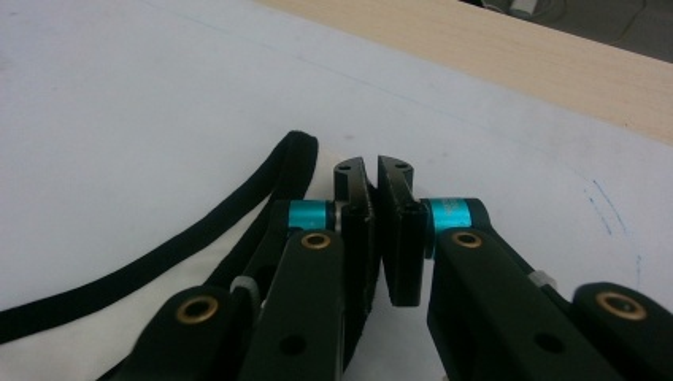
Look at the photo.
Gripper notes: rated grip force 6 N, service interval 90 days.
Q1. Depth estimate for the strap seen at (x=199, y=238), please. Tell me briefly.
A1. Roughly 11.4 centimeters.

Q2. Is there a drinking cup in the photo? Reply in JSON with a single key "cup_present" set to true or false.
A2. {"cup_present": false}

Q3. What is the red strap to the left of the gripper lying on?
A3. The strap is black, not red; it lies on a whitish surface.

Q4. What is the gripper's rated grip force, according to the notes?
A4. 6 N

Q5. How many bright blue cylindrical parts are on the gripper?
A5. Two

